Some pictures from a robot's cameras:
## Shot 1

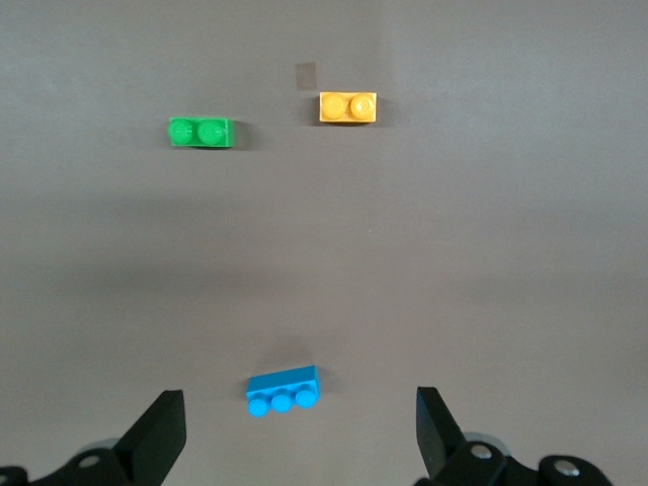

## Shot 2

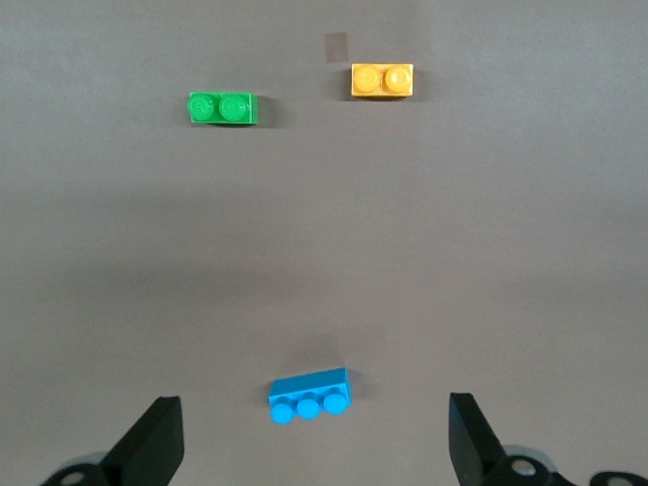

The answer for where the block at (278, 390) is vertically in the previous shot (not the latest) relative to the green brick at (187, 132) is down.
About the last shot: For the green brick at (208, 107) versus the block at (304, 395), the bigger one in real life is the block.
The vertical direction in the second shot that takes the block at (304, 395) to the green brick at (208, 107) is up.
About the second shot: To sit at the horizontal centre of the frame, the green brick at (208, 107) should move right.
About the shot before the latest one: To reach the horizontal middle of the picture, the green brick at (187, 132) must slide right.
